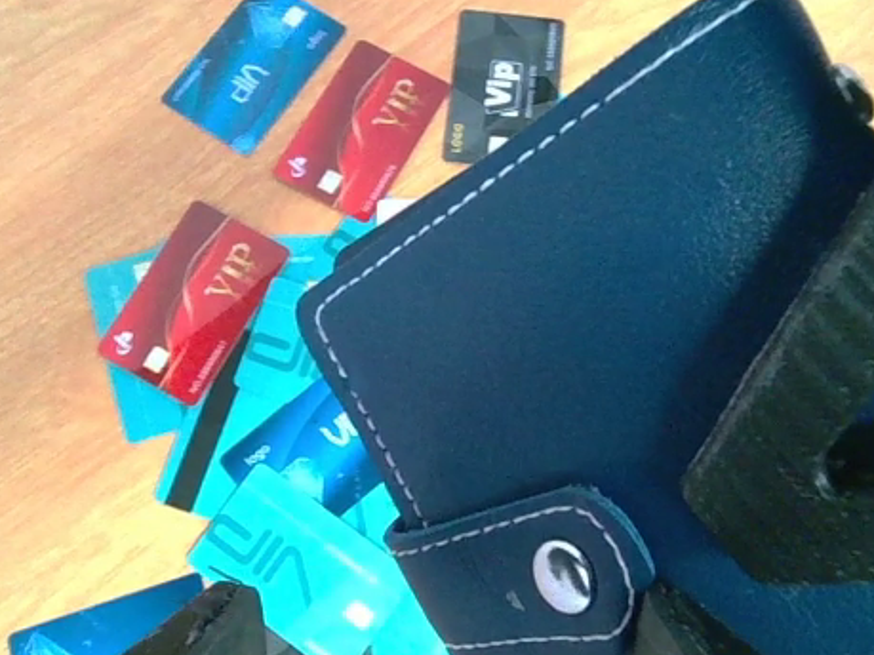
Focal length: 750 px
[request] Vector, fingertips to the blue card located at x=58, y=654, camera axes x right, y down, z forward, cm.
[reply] -16.3, 9.1, 22.0
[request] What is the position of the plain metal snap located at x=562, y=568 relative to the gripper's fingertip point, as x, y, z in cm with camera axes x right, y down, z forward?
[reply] 1.5, -0.7, 0.0
